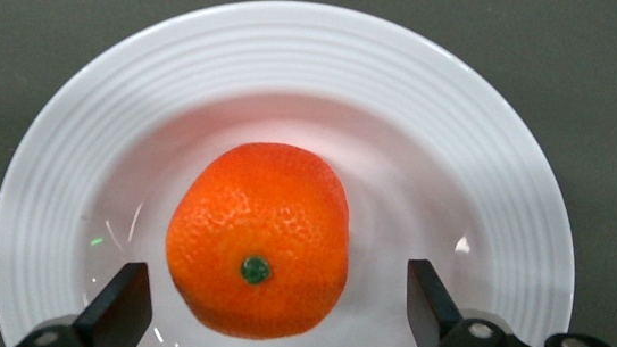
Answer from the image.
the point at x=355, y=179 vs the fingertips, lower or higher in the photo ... higher
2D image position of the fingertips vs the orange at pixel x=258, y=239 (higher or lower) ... lower
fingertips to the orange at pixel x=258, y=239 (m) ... 0.048
